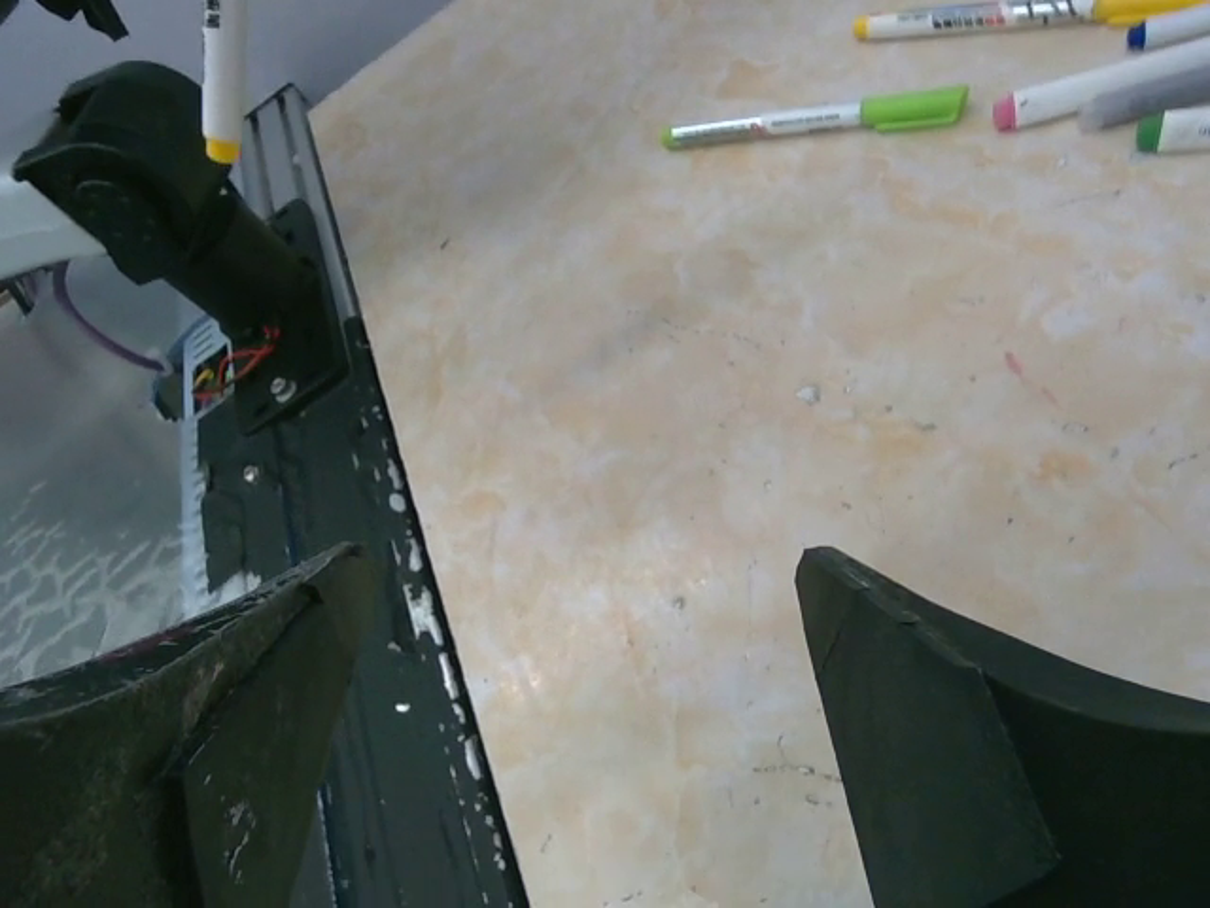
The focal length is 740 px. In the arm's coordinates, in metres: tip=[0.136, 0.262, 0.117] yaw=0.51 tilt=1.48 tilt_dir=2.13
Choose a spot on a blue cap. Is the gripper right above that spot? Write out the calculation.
Blue cap: pixel (1137, 36)
Spot straight below the gripper: (731, 703)
Offset right in the image ≈ 0.186 m
Offset up in the image ≈ 0.225 m
Image right, in the arm's axes = (cos(yaw), sin(yaw)) = (cos(0.51), sin(0.51)) = (0.873, 0.488)
Image up, in the arm's axes = (-sin(yaw), cos(yaw)) = (-0.488, 0.873)
Move = offset right * image right + offset up * image up = 0.186 * (0.873, 0.488) + 0.225 * (-0.488, 0.873) = (0.053, 0.287) m
Goal = tip + move = (0.136, 0.262) + (0.053, 0.287) = (0.189, 0.549) m
Distance to move = sqrt(0.053^2 + 0.287^2) = 0.292 m
Lined up (within 0.02 m)? 0.292 >= 0.02, so no
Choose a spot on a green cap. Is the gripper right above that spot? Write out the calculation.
Green cap: pixel (914, 108)
Spot straight below the gripper: (731, 703)
Offset right in the image ≈ 0.106 m
Offset up in the image ≈ 0.227 m
Image right, in the arm's axes = (cos(yaw), sin(yaw)) = (cos(0.51), sin(0.51)) = (0.873, 0.488)
Image up, in the arm's axes = (-sin(yaw), cos(yaw)) = (-0.488, 0.873)
Move = offset right * image right + offset up * image up = 0.106 * (0.873, 0.488) + 0.227 * (-0.488, 0.873) = (-0.018, 0.250) m
Goal = tip + move = (0.136, 0.262) + (-0.018, 0.250) = (0.118, 0.512) m
Distance to move = sqrt((-0.018)^2 + 0.250^2) = 0.251 m
Lined up (within 0.02 m)? 0.251 >= 0.02, so no
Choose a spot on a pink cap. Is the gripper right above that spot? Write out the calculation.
Pink cap: pixel (1006, 108)
Spot straight below the gripper: (731, 703)
Offset right in the image ≈ 0.137 m
Offset up in the image ≈ 0.209 m
Image right, in the arm's axes = (cos(yaw), sin(yaw)) = (cos(0.51), sin(0.51)) = (0.873, 0.488)
Image up, in the arm's axes = (-sin(yaw), cos(yaw)) = (-0.488, 0.873)
Move = offset right * image right + offset up * image up = 0.137 * (0.873, 0.488) + 0.209 * (-0.488, 0.873) = (0.018, 0.249) m
Goal = tip + move = (0.136, 0.262) + (0.018, 0.249) = (0.154, 0.511) m
Distance to move = sqrt(0.018^2 + 0.249^2) = 0.250 m
Lined up (within 0.02 m)? 0.250 >= 0.02, so no
